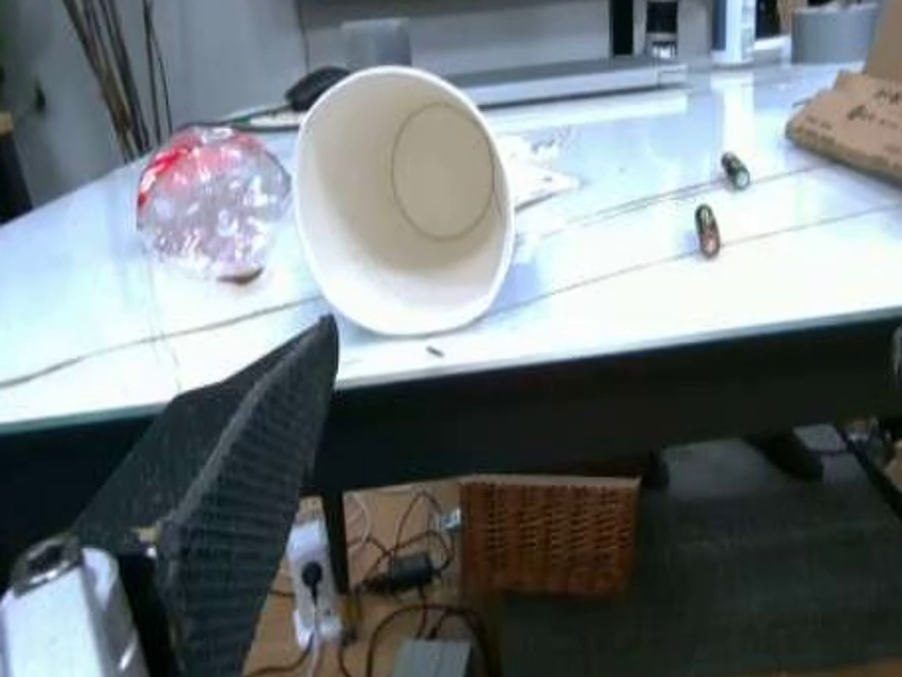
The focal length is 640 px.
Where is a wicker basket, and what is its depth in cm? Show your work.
Pixel: (541, 535)
Edges: (464, 533), (634, 537)
Apparent size = sqrt((634 - 464)^2 + (537 - 533)^2) = 170 px
Real size ≈ 29.1 cm
Distance from the camera = focal length * real size / apparent size = 640 * 29.1 / 170 = 109.6 cm
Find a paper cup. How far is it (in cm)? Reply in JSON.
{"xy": [400, 193], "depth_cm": 29.8}
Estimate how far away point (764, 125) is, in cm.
55.1
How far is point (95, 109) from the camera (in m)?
2.532
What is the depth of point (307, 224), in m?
0.267
